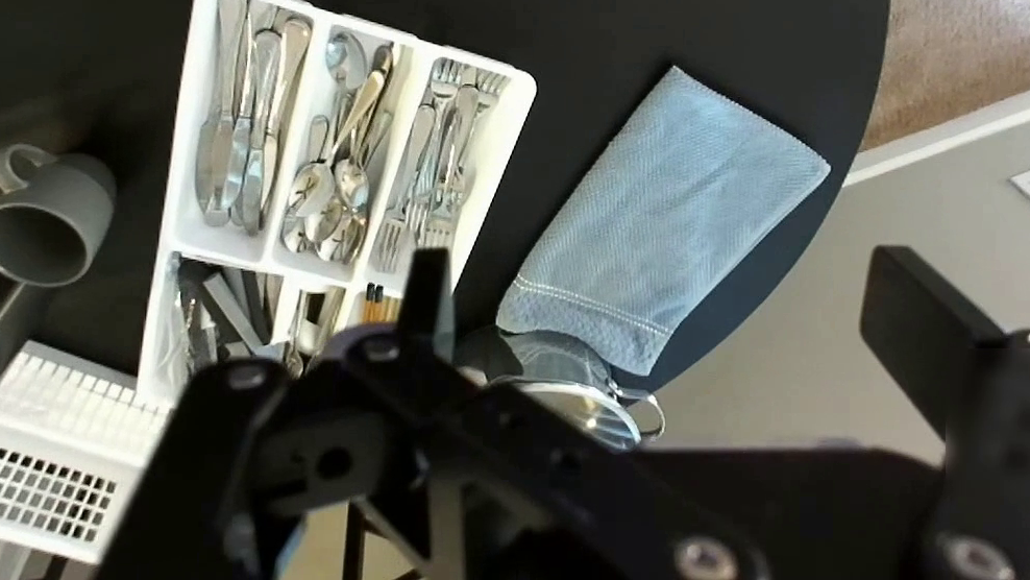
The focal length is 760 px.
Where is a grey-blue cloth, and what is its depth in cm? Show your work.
Pixel: (699, 176)
Opposite edges: (578, 337), (753, 114)
Size in the image = sqrt((753 - 578)**2 + (337 - 114)**2) = 283 px
Physical size ~ 30.7 cm
Depth = focal length * physical size / size in the image = 760 * 30.7 / 283 = 82.4 cm
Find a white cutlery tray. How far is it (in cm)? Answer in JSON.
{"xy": [198, 242], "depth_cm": 74.5}
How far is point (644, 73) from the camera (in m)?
0.727
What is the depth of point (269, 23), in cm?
66.4
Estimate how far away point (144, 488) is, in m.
0.087
